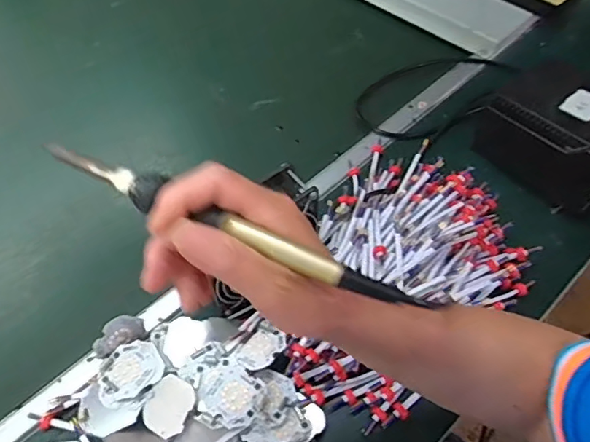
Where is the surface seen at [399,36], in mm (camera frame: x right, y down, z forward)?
(158, -281, 780)

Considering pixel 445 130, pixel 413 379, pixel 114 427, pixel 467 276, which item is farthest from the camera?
pixel 445 130

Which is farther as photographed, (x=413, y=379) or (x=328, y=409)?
(x=328, y=409)

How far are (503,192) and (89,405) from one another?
1.653 feet

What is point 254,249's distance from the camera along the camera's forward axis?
254 mm

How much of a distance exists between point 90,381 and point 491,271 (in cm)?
39.0

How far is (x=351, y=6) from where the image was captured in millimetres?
814

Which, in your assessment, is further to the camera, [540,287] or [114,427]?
[540,287]

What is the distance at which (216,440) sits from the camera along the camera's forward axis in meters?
0.433

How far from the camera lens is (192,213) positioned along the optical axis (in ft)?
0.833

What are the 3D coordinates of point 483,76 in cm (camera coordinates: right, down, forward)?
(25.1, -19.2, 68.7)

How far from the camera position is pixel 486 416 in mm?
368

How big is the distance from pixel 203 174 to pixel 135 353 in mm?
279

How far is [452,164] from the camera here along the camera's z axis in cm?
66.5

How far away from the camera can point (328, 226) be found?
53.0cm

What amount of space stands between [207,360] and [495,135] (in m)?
0.397

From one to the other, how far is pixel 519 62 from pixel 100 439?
72.3 centimetres

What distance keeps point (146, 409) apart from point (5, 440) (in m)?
0.126

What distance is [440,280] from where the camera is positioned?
0.484 metres

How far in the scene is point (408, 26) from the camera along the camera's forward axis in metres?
0.775

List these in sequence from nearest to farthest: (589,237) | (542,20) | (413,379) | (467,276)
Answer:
(413,379) → (467,276) → (589,237) → (542,20)

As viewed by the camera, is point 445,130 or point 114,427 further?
point 445,130

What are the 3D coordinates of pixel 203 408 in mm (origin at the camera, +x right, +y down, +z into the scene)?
(-78, 159, 436)
